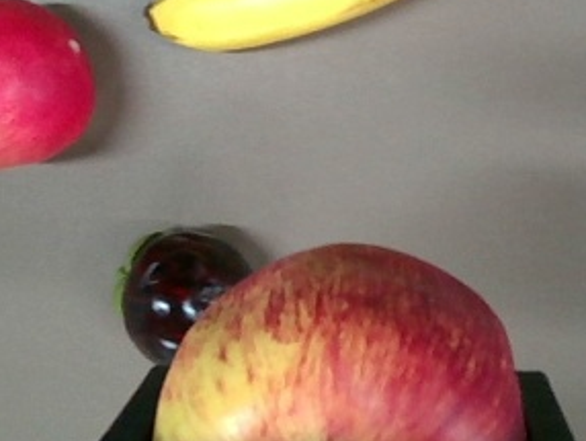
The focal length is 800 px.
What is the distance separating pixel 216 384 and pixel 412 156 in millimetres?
251

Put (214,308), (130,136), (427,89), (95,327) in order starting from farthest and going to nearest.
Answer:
(95,327)
(130,136)
(427,89)
(214,308)

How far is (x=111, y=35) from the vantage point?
0.383 meters

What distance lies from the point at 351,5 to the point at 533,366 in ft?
0.642

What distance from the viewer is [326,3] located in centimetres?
32.5

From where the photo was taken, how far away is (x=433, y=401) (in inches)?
5.20

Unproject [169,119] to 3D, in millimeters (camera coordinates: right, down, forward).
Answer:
(-58, -49, 388)

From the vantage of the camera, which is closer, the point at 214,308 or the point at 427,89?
the point at 214,308

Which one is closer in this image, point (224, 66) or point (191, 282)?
point (191, 282)

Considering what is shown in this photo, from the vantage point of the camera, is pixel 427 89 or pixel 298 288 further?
pixel 427 89

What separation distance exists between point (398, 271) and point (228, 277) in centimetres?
21.3

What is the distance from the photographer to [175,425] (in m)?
0.138

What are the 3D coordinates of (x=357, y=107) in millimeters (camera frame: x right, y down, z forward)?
(31, -53, 370)

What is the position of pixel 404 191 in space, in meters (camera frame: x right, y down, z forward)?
(0.054, -0.014, 0.376)

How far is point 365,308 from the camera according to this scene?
5.50 inches

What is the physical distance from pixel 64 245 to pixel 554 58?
10.02 inches

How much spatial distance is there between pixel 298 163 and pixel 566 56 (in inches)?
5.33

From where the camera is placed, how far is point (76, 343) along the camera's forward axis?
0.425 meters

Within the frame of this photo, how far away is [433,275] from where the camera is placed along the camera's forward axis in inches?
6.04

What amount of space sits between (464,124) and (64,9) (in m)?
0.197

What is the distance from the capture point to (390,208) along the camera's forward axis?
0.379m

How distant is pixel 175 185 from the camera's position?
396 millimetres

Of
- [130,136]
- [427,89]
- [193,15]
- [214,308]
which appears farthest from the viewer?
[130,136]
